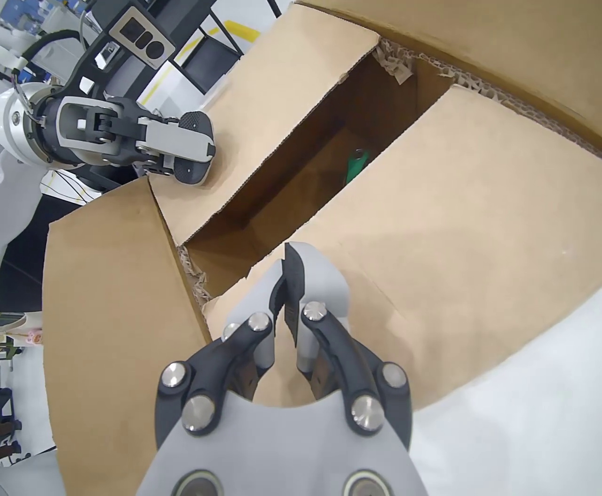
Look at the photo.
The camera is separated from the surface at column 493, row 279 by 10.0 cm.
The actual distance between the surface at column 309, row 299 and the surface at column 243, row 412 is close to 4.1 cm.
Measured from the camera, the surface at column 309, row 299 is 8.7 cm away.
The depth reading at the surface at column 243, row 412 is 5.8 cm.
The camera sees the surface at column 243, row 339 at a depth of 7.7 cm.
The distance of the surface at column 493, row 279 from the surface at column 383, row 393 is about 7.8 cm.
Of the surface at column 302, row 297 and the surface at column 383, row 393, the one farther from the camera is the surface at column 302, row 297.
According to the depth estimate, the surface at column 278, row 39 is 20.1 cm from the camera.
